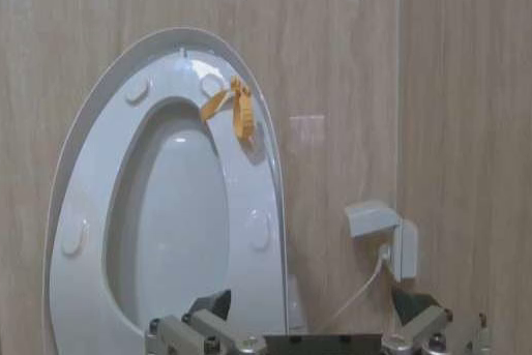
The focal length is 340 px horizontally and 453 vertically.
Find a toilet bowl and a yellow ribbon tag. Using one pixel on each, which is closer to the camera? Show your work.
Toilet bowl: at (167, 211), depth: about 60.0 cm
Yellow ribbon tag: at (242, 113), depth: about 52.7 cm
Depths: 52.7 < 60.0
Closer: yellow ribbon tag
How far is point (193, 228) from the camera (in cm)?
60.1
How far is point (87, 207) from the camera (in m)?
0.540
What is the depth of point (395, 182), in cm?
89.9
